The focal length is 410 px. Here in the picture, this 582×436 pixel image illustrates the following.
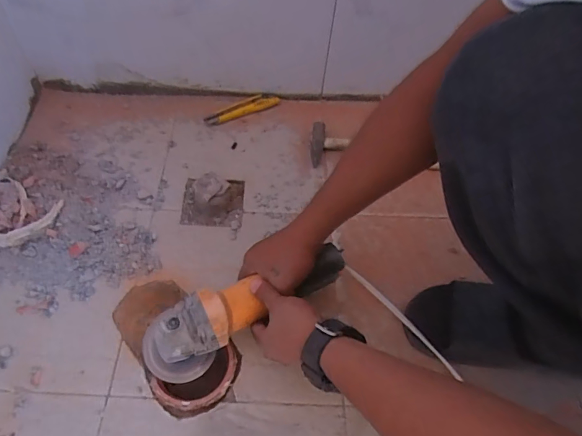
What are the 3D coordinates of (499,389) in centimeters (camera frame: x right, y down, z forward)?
(27.2, 22.5, 55.9)

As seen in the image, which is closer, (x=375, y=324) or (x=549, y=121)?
(x=549, y=121)

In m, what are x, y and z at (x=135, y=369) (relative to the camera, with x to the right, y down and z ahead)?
(-0.207, 0.201, 0.530)

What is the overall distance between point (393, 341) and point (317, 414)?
0.147 m

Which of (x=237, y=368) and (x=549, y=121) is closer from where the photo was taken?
(x=549, y=121)

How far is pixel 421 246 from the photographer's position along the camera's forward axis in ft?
2.244

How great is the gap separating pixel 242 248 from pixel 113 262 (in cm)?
20.2

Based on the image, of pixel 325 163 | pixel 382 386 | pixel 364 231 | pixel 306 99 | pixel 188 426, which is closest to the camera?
pixel 382 386

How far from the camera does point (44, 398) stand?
0.502 metres

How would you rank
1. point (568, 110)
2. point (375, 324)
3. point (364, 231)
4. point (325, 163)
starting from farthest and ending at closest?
point (325, 163) → point (364, 231) → point (375, 324) → point (568, 110)

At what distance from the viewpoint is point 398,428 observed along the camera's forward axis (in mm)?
297

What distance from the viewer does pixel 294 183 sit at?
745 mm

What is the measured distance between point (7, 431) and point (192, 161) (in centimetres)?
49.3

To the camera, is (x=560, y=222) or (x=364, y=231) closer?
(x=560, y=222)

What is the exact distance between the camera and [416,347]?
0.565m

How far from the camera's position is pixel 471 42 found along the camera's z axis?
11.87 inches

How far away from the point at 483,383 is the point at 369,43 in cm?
57.9

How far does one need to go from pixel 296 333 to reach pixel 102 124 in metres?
0.644

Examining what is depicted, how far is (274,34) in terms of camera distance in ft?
2.664

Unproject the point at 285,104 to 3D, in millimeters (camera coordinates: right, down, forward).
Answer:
(-13, -241, 868)

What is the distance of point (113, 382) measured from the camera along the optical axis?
51.8 cm

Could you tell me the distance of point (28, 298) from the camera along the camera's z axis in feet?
1.901

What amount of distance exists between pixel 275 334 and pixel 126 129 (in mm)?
580
